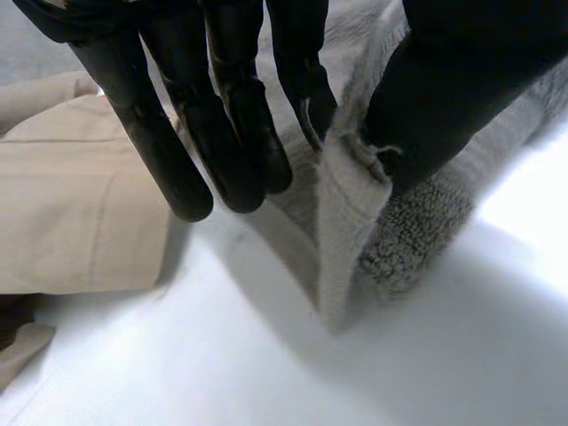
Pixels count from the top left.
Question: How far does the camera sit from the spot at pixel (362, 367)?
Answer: Close to 125 millimetres.

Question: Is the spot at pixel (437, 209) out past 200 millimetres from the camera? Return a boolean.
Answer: False

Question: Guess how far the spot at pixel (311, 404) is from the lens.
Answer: Around 130 millimetres.

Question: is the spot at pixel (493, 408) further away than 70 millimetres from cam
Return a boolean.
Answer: True

